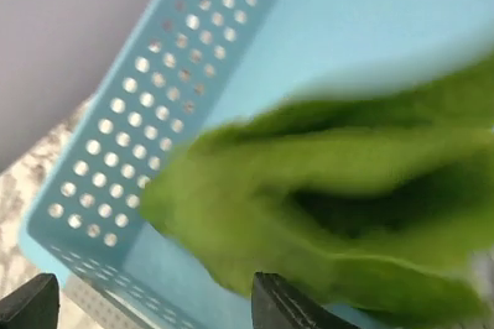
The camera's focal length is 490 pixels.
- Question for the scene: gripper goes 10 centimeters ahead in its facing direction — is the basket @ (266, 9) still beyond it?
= Yes.
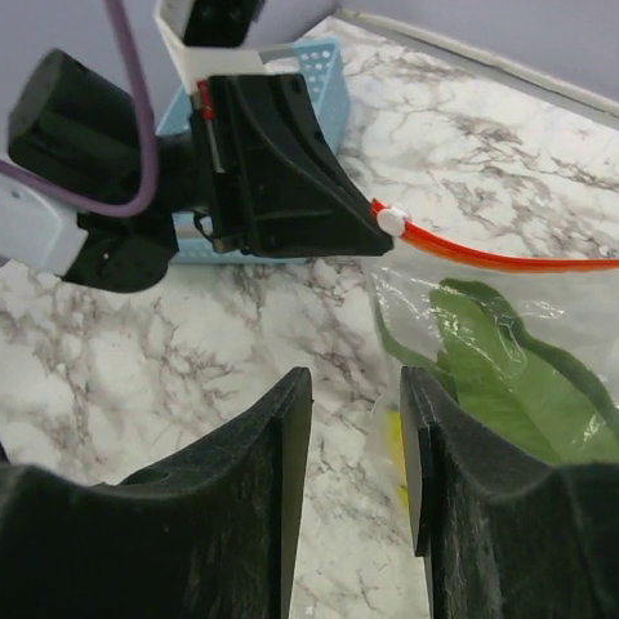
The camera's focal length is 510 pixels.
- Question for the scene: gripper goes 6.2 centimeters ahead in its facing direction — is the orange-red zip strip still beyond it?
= Yes.
